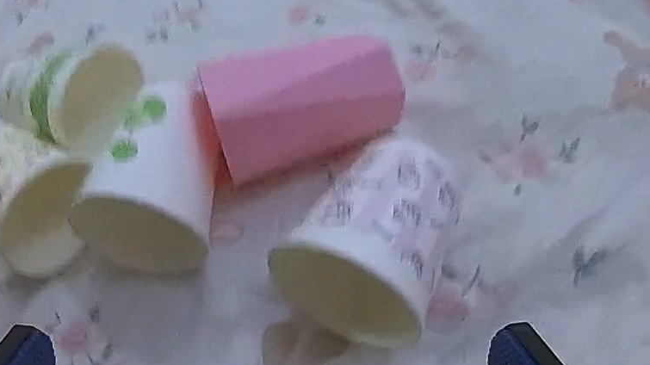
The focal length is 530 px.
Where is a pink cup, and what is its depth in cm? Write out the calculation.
Pixel: (301, 106)
Edge pixels: (287, 47), (322, 159)
Apparent size = √((322 − 287)² + (159 − 47)²) = 117 px
True size ≈ 5.9 cm
Distance from the camera = focal length × true size / apparent size = 530 × 5.9 / 117 = 26.7 cm
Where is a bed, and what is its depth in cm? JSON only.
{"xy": [637, 295], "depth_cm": 20.1}
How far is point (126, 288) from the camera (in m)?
0.275
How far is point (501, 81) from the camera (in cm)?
27.8
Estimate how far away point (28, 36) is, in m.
0.400
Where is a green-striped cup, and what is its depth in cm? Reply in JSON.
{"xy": [69, 93], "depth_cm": 27.4}
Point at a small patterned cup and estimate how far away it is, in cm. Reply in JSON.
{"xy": [21, 201], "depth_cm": 24.3}
